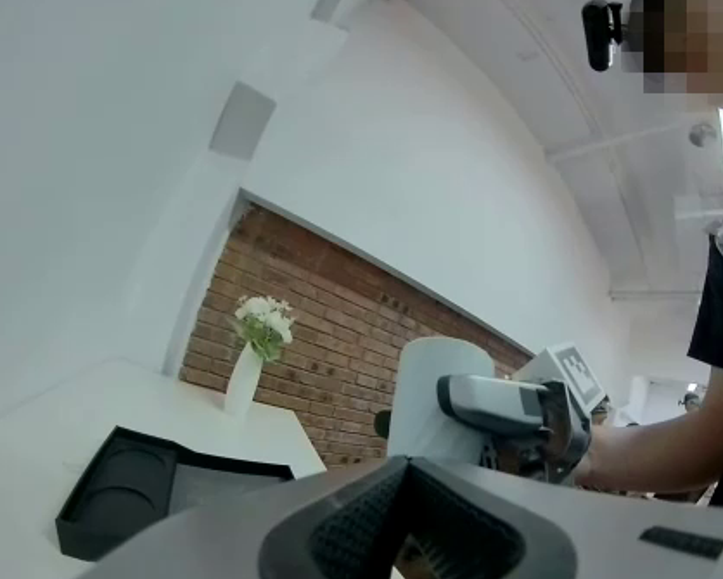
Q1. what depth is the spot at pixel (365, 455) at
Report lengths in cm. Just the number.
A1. 112.5

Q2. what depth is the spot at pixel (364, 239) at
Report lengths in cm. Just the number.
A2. 105.5

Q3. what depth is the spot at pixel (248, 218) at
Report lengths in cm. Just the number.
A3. 100.3

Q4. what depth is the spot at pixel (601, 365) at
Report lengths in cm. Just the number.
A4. 220.5

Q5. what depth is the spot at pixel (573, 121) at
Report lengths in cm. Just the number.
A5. 140.6

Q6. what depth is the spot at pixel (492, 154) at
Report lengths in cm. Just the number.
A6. 142.0

